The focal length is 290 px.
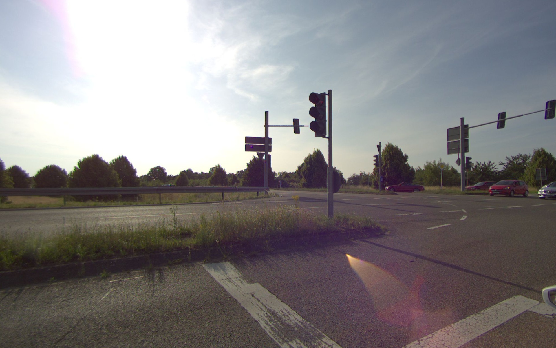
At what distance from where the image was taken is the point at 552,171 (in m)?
51.2

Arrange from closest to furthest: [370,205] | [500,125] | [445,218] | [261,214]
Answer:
1. [261,214]
2. [445,218]
3. [370,205]
4. [500,125]

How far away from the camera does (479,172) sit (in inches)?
2707

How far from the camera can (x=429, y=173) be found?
2399 inches

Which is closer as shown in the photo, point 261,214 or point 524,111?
point 261,214

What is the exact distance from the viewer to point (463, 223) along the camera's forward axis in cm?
907

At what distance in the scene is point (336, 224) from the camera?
24.2 feet

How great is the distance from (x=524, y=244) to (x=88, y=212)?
42.3 feet

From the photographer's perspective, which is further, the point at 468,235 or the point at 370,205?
the point at 370,205

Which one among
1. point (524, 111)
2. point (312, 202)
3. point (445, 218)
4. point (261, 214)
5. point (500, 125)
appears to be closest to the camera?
point (261, 214)

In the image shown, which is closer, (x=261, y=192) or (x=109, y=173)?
(x=261, y=192)

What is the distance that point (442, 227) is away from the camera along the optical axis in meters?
8.37

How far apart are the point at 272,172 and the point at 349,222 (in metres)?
60.2

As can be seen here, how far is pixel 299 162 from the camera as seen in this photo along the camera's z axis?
233ft

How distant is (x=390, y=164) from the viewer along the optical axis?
4539cm

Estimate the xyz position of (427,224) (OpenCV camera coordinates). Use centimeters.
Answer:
(460, 144, 892)

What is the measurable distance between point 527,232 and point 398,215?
3.69 meters

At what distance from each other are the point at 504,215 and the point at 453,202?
5.32 meters

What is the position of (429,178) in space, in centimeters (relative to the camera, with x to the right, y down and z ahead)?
(3183, 49, 6079)

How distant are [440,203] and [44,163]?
86420 mm

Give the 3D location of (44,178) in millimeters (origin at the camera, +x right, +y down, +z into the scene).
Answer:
(-56990, 653, 68846)

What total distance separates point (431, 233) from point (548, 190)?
2284 cm

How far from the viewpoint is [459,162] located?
28.7 meters
